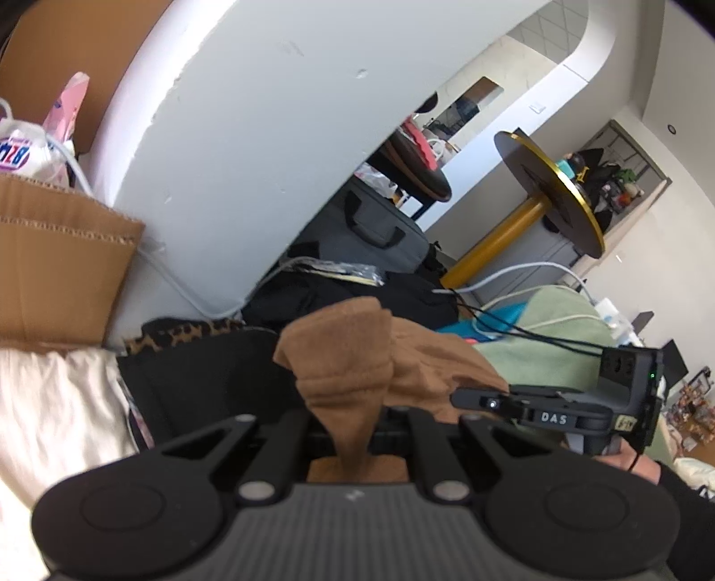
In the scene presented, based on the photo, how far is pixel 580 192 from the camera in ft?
2.13

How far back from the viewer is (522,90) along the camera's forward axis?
1.92 meters

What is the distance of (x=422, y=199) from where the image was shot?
2.273ft

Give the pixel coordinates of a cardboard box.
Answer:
(58, 264)

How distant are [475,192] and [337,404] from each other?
1.86 m

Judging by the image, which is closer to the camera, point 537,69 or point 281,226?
point 281,226

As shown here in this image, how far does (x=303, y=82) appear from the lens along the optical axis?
21.5 centimetres

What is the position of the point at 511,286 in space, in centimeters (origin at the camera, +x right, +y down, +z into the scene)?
(119.8, -19.5, 227.5)

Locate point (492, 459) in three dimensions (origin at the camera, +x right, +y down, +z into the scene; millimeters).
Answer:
(32, 34, 65)

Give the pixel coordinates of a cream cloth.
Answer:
(58,415)

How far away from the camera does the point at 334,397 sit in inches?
3.76

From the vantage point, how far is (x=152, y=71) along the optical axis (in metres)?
0.20

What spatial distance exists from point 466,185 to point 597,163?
1255 millimetres

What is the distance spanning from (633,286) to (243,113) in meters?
2.60

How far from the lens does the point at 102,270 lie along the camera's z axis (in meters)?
0.21

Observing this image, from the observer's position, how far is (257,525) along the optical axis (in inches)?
1.81

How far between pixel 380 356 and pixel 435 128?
299.3cm

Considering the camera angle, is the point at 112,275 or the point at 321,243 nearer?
the point at 112,275

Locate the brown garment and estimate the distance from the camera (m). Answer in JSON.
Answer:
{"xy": [357, 352], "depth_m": 0.094}

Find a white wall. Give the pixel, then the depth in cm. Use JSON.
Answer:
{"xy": [267, 133], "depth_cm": 24.2}

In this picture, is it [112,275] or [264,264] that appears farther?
[264,264]
